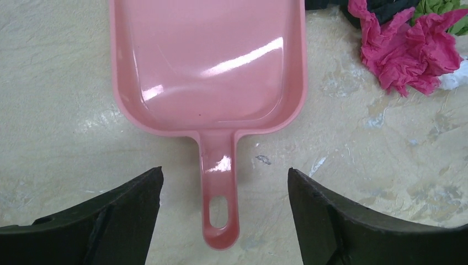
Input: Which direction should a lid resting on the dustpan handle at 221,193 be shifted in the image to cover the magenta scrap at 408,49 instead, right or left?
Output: right
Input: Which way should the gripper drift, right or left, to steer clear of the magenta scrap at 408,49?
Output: left
